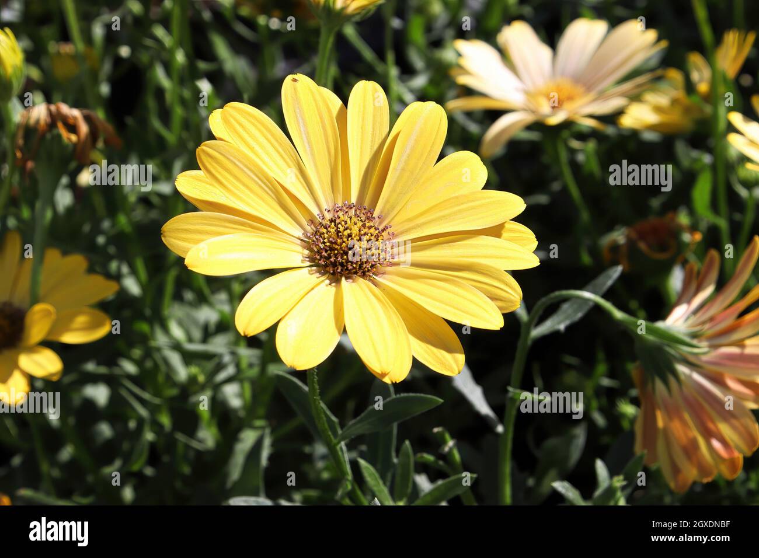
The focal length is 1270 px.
Query: Let's figure out how wide the flower stalk @ (330, 438) is. Answer in centimeters.
Result: 0.2
Query: Does the width of the flower center disc @ (349, 241) exceed 3 centimeters?
Result: no
Query: Length of the yellow petal @ (460, 214), in centimeters?
Result: 2.1
